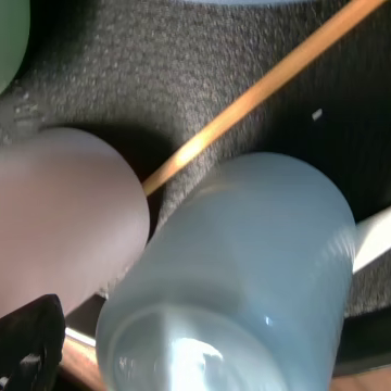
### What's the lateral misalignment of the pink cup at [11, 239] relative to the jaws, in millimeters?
Left 66 mm

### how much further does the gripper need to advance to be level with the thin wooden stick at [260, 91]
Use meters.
0.071 m

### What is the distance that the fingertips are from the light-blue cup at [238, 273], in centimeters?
1.7 cm

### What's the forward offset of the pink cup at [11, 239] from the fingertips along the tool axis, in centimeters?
1.6 cm

